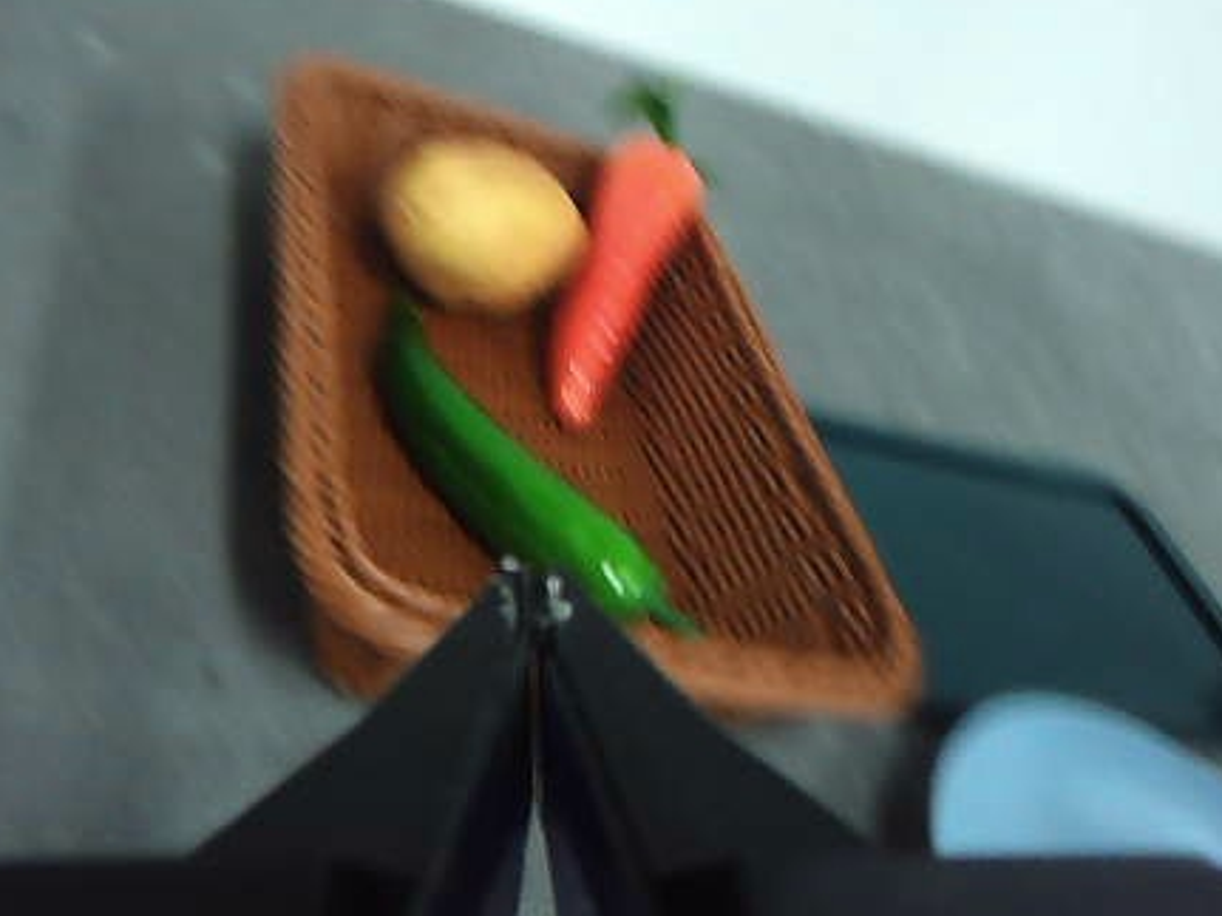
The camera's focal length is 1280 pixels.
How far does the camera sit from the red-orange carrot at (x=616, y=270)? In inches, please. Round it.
Approximately 20 inches.
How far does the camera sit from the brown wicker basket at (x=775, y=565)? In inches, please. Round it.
Approximately 17 inches.
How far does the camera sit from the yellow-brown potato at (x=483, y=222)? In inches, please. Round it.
Approximately 19 inches.
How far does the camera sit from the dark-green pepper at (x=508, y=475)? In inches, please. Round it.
Approximately 16 inches.
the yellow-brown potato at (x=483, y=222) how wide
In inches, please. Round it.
My estimate is 3 inches.
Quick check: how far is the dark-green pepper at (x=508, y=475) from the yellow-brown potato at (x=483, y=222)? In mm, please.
I get 115 millimeters.
